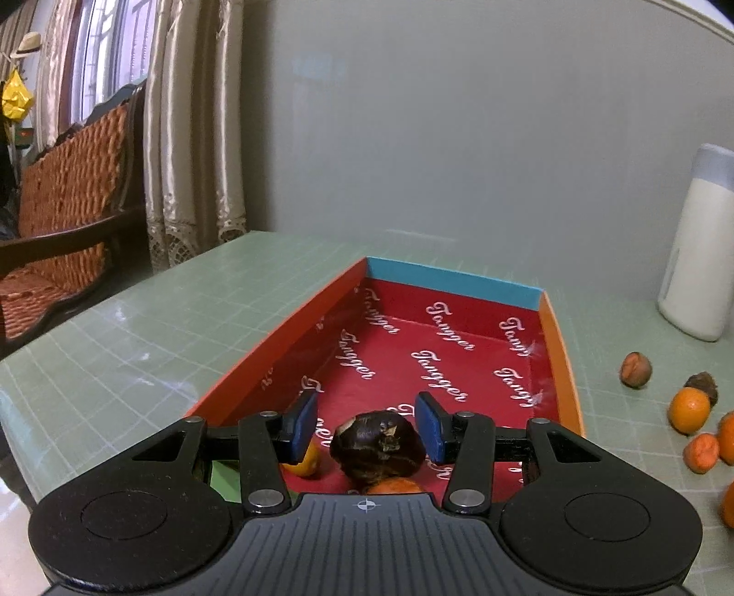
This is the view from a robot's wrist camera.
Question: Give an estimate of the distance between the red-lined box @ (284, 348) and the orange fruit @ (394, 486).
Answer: 0.104 metres

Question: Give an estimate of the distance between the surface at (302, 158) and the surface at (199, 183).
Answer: 0.208 metres

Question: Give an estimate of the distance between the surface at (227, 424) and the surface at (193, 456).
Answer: 0.084 metres

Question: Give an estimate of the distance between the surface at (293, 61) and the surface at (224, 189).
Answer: 0.284 metres

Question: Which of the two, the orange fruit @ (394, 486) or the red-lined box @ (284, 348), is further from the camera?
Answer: The red-lined box, I'd say.

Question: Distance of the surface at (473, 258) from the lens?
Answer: Its depth is about 0.533 metres.

